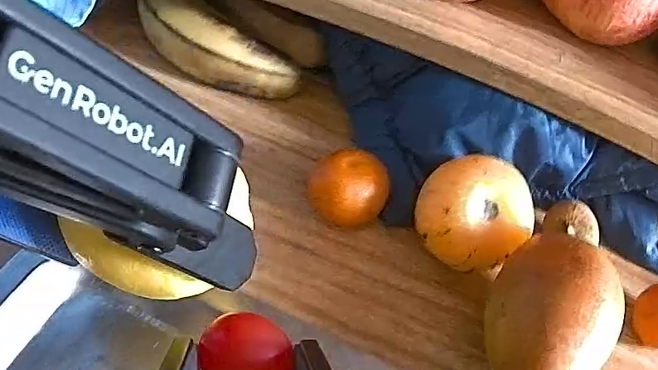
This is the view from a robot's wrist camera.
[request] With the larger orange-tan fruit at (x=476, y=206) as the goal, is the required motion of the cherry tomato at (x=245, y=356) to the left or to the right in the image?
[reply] right
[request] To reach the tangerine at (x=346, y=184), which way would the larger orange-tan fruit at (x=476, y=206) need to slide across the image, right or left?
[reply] left
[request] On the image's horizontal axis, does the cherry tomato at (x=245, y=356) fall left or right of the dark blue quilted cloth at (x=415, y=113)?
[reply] left
